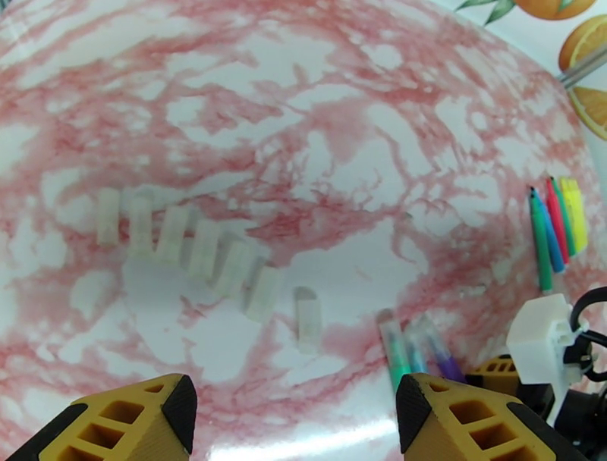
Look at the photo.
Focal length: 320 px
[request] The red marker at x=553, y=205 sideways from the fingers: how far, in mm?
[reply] Right by 343 millimeters.
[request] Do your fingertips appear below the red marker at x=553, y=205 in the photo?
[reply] Yes.
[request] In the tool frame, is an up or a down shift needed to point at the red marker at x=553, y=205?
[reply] Down.
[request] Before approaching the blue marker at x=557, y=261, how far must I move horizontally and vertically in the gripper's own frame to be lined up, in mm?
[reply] Right by 329 millimeters, down by 84 millimeters.
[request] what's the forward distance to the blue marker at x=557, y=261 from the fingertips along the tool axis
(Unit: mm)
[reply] 191 millimeters.
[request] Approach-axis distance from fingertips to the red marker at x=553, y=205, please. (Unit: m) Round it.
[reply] 0.24 meters.
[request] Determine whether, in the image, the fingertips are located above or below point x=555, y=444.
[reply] Above.
